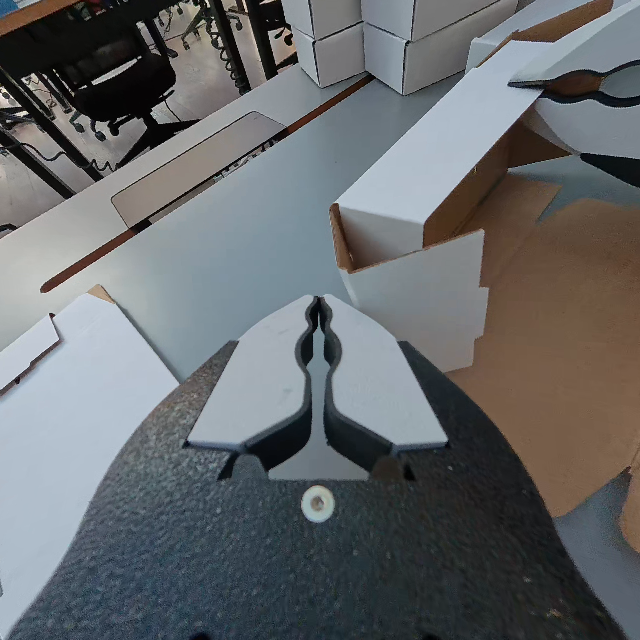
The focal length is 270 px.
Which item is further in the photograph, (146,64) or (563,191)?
(146,64)

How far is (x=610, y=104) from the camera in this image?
138mm

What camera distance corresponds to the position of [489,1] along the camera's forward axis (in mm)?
316

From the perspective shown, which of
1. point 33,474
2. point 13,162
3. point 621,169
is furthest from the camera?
point 13,162

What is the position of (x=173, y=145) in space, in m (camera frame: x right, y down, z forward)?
(-0.230, -0.274, 0.421)

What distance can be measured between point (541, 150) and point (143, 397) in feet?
1.285

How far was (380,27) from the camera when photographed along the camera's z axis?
0.345 metres

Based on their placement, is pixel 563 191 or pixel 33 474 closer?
pixel 33 474

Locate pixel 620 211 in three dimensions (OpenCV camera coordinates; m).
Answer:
(0.244, -0.088, 0.218)

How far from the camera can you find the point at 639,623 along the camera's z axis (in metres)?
0.119

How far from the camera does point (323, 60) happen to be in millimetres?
389

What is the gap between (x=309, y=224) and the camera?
0.280m

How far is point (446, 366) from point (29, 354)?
36.3 cm

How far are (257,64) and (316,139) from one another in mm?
2915

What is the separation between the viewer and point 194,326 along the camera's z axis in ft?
0.802

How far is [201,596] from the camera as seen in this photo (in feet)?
0.128

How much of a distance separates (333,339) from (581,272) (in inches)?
8.62
